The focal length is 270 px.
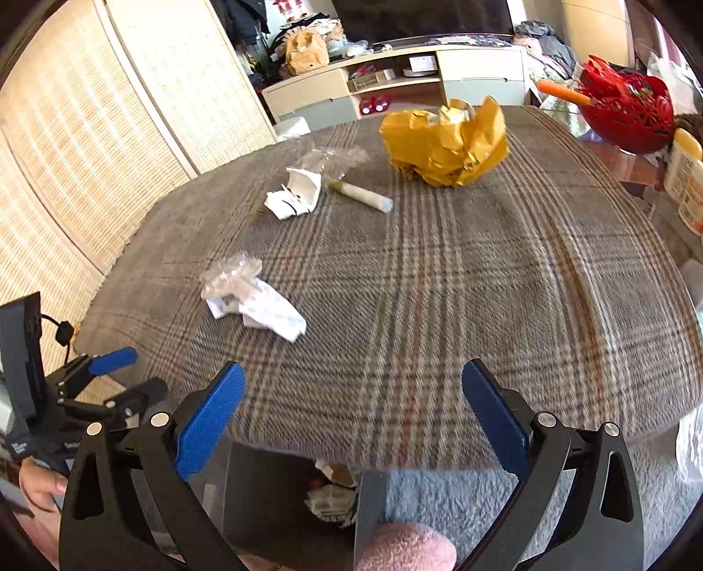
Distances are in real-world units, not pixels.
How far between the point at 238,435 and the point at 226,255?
8.09 inches

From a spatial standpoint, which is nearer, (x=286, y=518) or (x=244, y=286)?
(x=244, y=286)

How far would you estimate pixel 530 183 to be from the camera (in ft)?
0.716

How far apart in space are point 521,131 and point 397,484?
2.060 ft

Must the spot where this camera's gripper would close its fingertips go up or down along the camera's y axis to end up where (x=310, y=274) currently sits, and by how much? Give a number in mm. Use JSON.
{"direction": "up", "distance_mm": 49}

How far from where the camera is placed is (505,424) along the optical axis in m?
0.068

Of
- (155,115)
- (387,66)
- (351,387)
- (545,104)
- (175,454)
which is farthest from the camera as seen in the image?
(387,66)

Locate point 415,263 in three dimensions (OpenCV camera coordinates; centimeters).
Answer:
(4.9, -1.9, 20.1)

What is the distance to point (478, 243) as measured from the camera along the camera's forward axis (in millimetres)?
194

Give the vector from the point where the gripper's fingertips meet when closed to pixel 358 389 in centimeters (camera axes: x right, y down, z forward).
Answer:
(0.3, 2.4, 2.8)

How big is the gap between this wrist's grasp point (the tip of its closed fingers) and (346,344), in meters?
0.049

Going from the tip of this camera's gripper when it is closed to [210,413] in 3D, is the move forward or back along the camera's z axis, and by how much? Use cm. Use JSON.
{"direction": "back", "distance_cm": 5.2}

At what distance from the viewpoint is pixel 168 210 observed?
0.525 m

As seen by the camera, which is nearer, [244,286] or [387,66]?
[244,286]

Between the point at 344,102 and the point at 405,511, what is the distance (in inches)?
66.55

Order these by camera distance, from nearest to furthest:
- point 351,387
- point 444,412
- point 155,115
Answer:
point 444,412
point 351,387
point 155,115

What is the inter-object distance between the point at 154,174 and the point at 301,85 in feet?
3.260

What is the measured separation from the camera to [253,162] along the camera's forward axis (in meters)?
0.482

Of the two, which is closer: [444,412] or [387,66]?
[444,412]

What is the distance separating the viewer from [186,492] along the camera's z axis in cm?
4.0

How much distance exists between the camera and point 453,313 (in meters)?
0.168

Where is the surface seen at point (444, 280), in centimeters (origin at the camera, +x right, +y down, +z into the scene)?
(6.6, -0.6, 18.5)

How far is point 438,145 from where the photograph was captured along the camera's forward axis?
0.195 metres

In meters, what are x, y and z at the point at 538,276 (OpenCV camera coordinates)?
(0.133, -0.009, 0.159)

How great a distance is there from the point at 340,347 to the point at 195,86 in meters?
1.023

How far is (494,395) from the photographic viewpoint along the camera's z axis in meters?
0.078

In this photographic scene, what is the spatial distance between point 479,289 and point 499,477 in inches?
16.81
